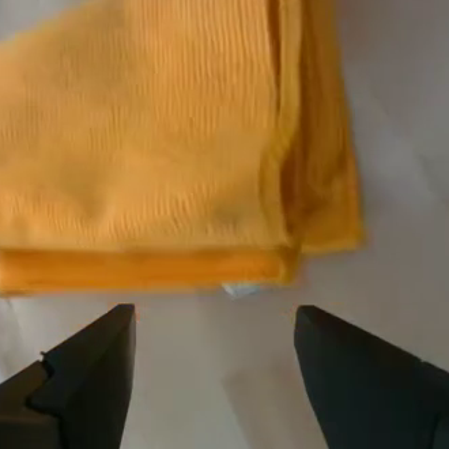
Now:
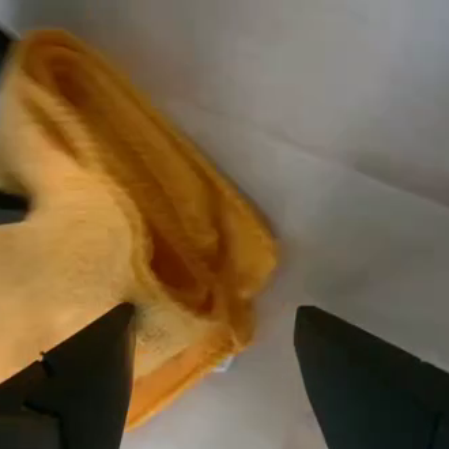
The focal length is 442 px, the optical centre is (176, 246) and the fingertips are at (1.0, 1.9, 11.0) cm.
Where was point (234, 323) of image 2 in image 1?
[287, 262]
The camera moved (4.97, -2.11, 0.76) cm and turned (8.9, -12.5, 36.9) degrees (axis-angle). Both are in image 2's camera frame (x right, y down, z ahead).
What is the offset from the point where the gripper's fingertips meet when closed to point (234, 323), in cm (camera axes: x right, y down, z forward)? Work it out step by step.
Same point in image 1: (287, 262)
Lens distortion: small
Corrected for the turn = (287, 262) rotated by (-8.9, 12.5, -36.9) degrees = (400, 223)
Parallax in x = 400 - 234 = 166 px
Pixels from centre = 400 - 176 = 224 px
Depth = (focal length * move right - pixels from centre * move ahead) / parallax = (442 * 4.97 - 224 * 0.76) / 166 = (2196.74 - 170.24) / 166 = 2026.5 / 166 = 12.2 cm
Right of the camera = (x - centre x) * depth / focal length = (234 - 176) * 12.2 / 442 = 1.6 cm
Down from the camera = (y - centre y) * depth / focal length = (323 - 246) * 12.2 / 442 = 2.1 cm
Offset = (right, down, depth) - fingertips = (1.6, 2.1, 12.2) - (1.0, 1.9, 11.0) = (0.6, 0.2, 1.2) cm
Between the fingers? maybe
